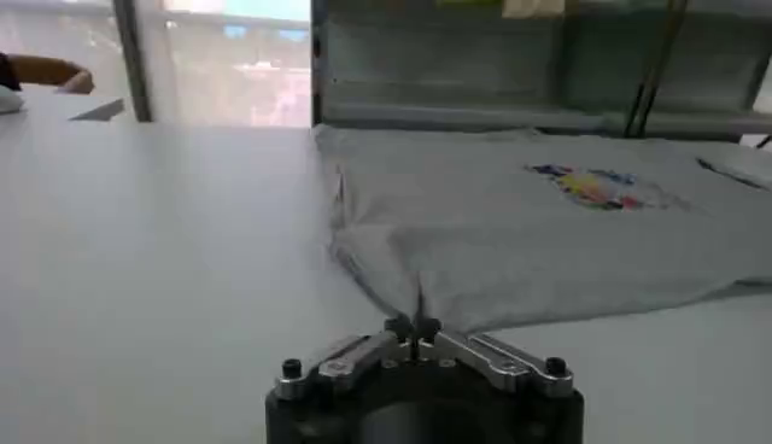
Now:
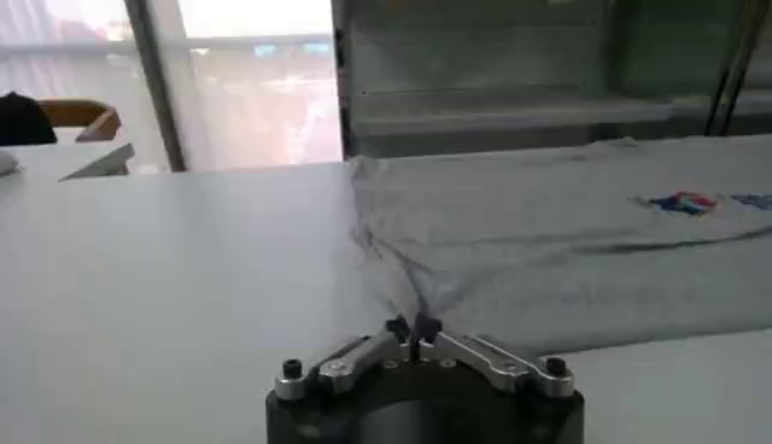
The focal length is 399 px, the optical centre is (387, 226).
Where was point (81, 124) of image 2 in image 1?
[51, 83]
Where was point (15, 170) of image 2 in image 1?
[19, 110]
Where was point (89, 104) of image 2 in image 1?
[63, 63]
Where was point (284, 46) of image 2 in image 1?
[257, 29]
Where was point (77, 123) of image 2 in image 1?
[48, 81]
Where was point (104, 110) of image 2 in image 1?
[79, 70]
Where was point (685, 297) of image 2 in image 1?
[531, 219]
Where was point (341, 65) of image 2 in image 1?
[317, 53]
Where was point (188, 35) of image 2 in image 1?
[166, 7]
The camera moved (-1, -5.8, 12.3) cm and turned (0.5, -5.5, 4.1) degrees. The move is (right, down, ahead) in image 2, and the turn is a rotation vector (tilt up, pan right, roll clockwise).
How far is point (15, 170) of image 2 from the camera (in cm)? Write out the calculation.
In image 1: (19, 110)
Lens distortion: small
Corrected for the turn = (19, 110) rotated by (-0.5, 5.5, -4.1) degrees = (79, 146)
Parallax in x = 79 − 15 = 64 px
Pixels from centre = 79 − 387 = -308 px
Depth = (focal length × move right − pixels from centre × move ahead) / parallax = (399 × (-1) − (-308) × 12.3) / 64 = (-399 − (-3788.4)) / 64 = 3389.4 / 64 = 53.0 cm
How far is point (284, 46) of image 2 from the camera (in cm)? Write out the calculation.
In image 1: (257, 29)
Lens distortion: small
Corrected for the turn = (257, 29) rotated by (-0.5, 5.5, -4.1) degrees = (286, 47)
Parallax in x = 286 − 284 = 2 px, too small to triangulate
Depth ≈ 145.9 cm
